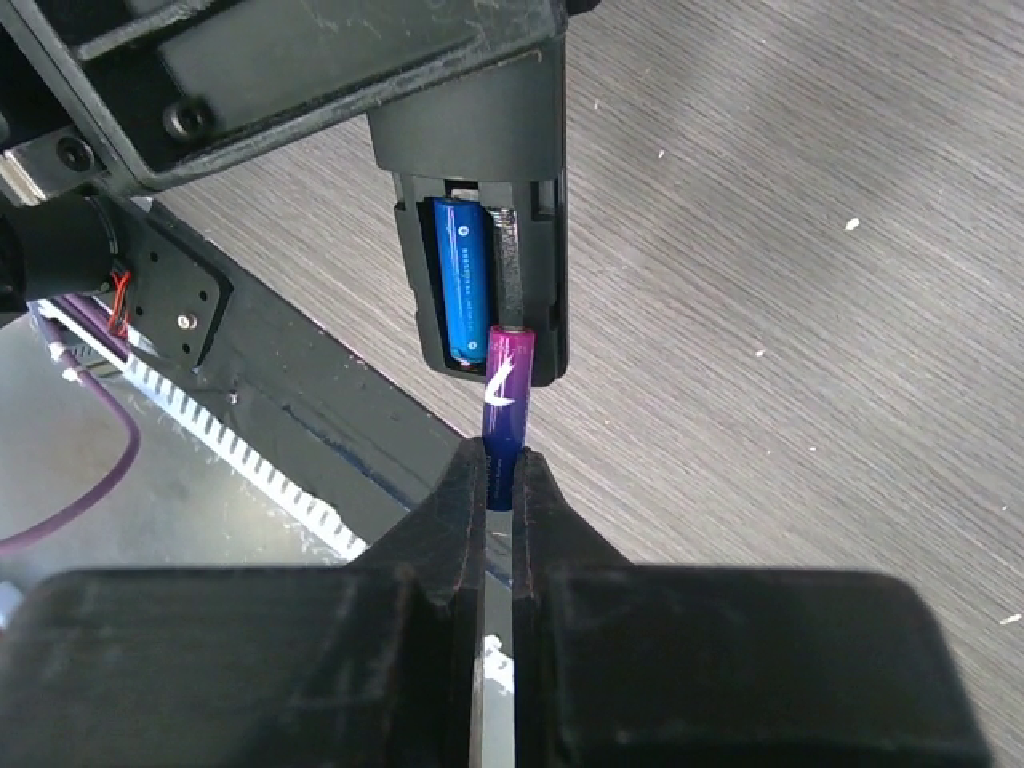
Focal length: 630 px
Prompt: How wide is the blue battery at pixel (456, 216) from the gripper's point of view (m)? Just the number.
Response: 0.010

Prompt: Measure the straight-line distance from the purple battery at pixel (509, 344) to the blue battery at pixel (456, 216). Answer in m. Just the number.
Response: 0.028

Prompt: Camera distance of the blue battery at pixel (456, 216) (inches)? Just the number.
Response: 5.0

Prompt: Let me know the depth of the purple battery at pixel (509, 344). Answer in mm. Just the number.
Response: 132

